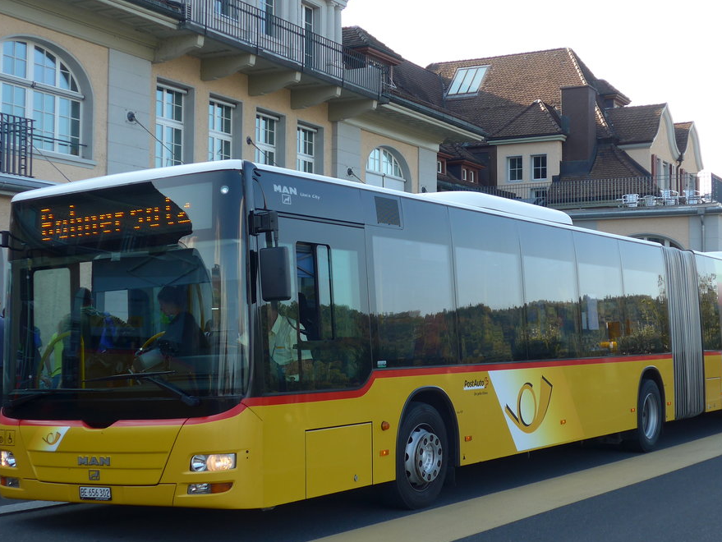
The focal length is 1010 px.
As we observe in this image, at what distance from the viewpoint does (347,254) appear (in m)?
8.23

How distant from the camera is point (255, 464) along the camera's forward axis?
7017 mm

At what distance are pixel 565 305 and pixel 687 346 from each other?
4555 mm

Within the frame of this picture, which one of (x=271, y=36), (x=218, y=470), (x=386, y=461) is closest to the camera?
(x=218, y=470)

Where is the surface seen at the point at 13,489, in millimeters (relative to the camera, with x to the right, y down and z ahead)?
(-2673, 1680, 7835)

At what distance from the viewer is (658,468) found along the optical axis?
1171 centimetres

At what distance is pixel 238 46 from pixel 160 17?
2008 mm

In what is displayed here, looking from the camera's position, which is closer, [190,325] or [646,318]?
[190,325]

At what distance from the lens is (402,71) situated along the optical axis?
145 feet

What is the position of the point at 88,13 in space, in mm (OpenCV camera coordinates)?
(-5510, -5208, 20668)

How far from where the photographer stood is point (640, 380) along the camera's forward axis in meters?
13.6

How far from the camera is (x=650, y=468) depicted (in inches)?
462

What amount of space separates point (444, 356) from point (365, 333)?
1312 mm

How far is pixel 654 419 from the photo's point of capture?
14.1 m

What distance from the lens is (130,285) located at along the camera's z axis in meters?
7.43

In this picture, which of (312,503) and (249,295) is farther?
(312,503)

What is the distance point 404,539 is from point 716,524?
2.63 m

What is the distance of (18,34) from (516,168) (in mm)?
30193

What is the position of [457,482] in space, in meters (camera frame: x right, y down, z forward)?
(1.03, 2.27, 10.72)

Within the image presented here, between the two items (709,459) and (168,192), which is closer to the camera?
(168,192)

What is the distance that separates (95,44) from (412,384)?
14.7m

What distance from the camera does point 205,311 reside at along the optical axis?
7118mm

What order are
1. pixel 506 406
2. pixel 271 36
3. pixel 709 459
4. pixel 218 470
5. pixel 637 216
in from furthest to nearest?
1. pixel 637 216
2. pixel 271 36
3. pixel 709 459
4. pixel 506 406
5. pixel 218 470
